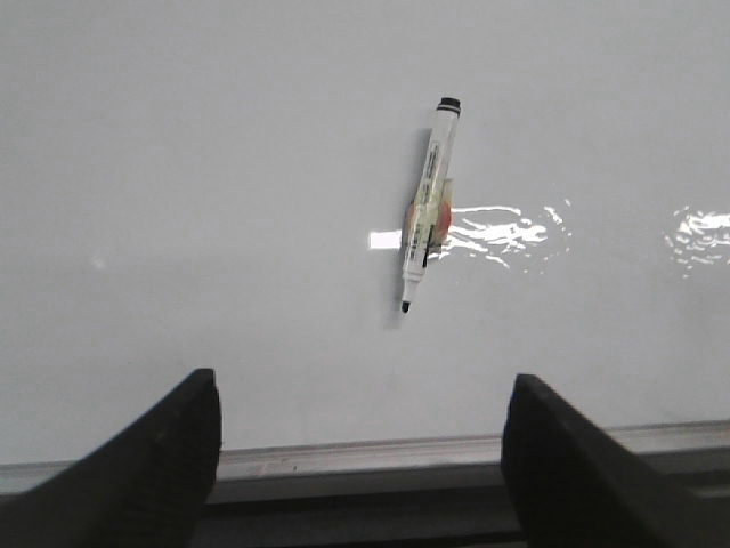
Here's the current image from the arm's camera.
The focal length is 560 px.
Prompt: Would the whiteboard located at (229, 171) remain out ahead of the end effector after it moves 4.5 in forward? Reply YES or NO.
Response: YES

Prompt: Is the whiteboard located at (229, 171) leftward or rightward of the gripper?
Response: Aligning the TCP with the whiteboard located at (229, 171) requires a shift to the left.

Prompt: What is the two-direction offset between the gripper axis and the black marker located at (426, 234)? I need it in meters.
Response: To center the black marker located at (426, 234) on the tool axis, the gripper moves 0.042 m right and 0.043 m down.

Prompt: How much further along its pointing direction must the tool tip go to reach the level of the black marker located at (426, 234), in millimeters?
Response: The approach depth from the fingertips to the black marker located at (426, 234) is about 239 mm.

